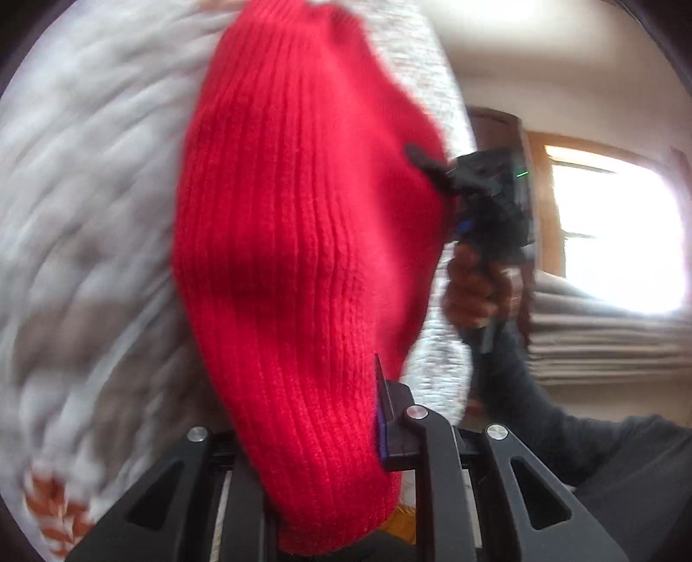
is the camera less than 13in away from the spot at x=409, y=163 yes
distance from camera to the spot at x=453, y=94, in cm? approximately 39.3cm
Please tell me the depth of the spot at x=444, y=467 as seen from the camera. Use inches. approximately 2.1in
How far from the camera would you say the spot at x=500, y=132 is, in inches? approximately 48.0in
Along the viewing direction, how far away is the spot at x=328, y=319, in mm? approximately 71mm
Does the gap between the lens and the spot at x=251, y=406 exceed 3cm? yes
